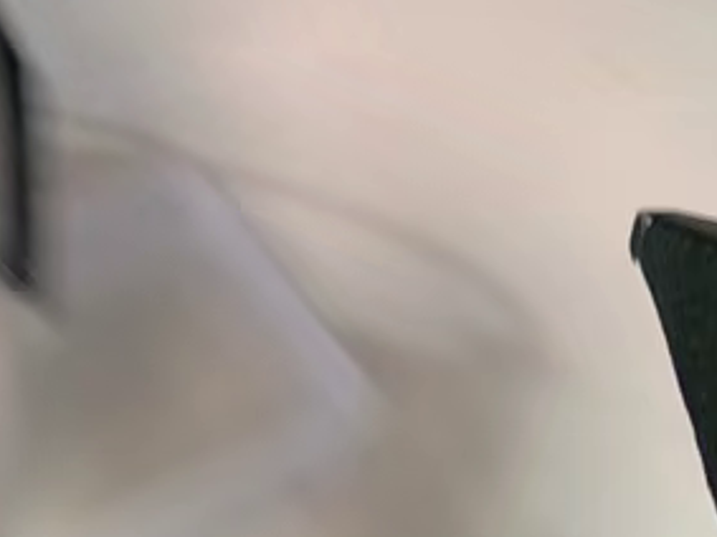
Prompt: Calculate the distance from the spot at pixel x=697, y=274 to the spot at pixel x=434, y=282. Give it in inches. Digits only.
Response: 8.5

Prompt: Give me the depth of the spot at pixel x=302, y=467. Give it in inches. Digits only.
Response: 10.4

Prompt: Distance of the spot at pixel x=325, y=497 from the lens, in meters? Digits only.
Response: 0.260

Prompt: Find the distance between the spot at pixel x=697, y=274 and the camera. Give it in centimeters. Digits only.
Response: 9.5

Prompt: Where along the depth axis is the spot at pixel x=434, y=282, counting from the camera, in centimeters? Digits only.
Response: 31.2

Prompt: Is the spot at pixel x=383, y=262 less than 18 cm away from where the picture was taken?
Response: no

